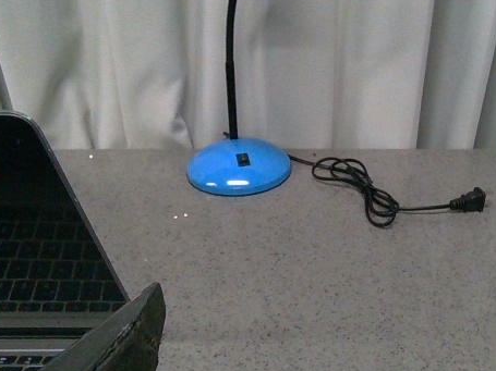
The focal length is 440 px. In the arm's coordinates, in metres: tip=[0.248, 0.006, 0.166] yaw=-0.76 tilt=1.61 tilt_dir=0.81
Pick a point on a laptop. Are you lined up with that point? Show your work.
Laptop: at (1, 295)
Where the gripper would land if lowered vertically: below the picture
Gap right in the picture ≈ -0.215 m
Gap up in the picture ≈ 0.151 m
Picture right, in the arm's axes = (cos(yaw), sin(yaw)) = (cos(-0.76), sin(-0.76)) = (0.725, -0.689)
Picture up, in the arm's axes = (-sin(yaw), cos(yaw)) = (0.689, 0.725)
Move = gap right × picture right + gap up × picture up = -0.215 × (0.725, -0.689) + 0.151 × (0.689, 0.725) = (-0.052, 0.258) m
Goal = tip + move = (0.248, 0.006) + (-0.052, 0.258) = (0.196, 0.264) m
Length of the move = √((-0.052)² + 0.258²) = 0.263 m
Lined up (within 0.02 m)? 0.263 ≥ 0.02, so no
